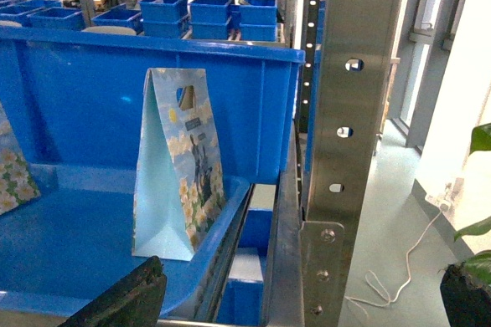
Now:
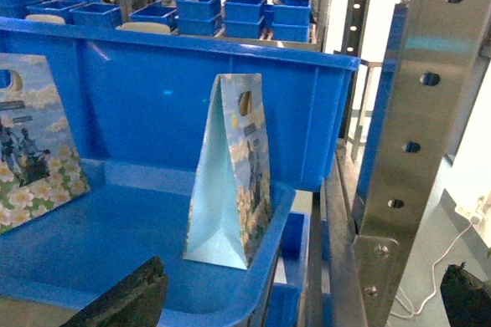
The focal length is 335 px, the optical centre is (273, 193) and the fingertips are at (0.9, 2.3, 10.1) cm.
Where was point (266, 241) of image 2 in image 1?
[213, 232]
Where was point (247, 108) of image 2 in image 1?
[192, 104]
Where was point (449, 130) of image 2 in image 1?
[378, 113]
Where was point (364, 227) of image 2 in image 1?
[309, 213]
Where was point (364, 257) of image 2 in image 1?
[312, 242]
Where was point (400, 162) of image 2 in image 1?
[337, 147]
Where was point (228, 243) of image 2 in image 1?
[176, 237]
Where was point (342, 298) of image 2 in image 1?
[281, 280]
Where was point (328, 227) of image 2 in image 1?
[277, 216]
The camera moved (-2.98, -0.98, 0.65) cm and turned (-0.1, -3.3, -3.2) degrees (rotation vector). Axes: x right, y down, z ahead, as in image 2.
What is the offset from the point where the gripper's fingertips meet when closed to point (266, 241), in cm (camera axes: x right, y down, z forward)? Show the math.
Match in image 1: (213, 232)
Lens distortion: small
Without the rotation = (213, 232) rotated by (0.1, 3.3, 3.2) degrees = (231, 228)
Disparity in x = 231 − 266 = -35 px
Pixels from centre = 231 − 273 = -42 px
Depth = (focal length × move right − pixels from centre × move ahead) / disparity = (335 × (-2.98) − (-42) × 0.65) / (-35) = (-998.3 − (-27.3)) / (-35) = -971 / (-35) = 27.7 cm
Right of the camera = (x − centre x) × depth / focal length = (266 − 273) × 27.7 / 335 = -0.6 cm
Down from the camera = (y − centre y) × depth / focal length = (241 − 193) × 27.7 / 335 = 4.0 cm
Offset = (right, down, depth) − fingertips = (-0.6, 4.0, 27.7) − (0.9, 2.3, 10.1) = (-1.5, 1.7, 17.6) cm
Between the fingers? no
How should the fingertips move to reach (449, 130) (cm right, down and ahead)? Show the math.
Match in image 1: (378, 113)
Lens distortion: small
Without the rotation = (378, 113) rotated by (0.1, 3.3, 3.2) degrees = (404, 117)
Disparity in x = 404 − 449 = -45 px
Pixels from centre = 404 − 273 = 131 px
Depth = (focal length × move right − pixels from centre × move ahead) / disparity = (335 × (-2.98) − 131 × 0.65) / (-45) = (-998.3 − 85.15) / (-45) = -1083.45 / (-45) = 24.1 cm
Right of the camera = (x − centre x) × depth / focal length = (449 − 273) × 24.1 / 335 = 12.7 cm
Down from the camera = (y − centre y) × depth / focal length = (130 − 193) × 24.1 / 335 = -4.5 cm
Offset = (right, down, depth) − fingertips = (12.7, -4.5, 24.1) − (0.9, 2.3, 10.1) = (11.8, -6.8, 14.0) cm
Between the fingers? no
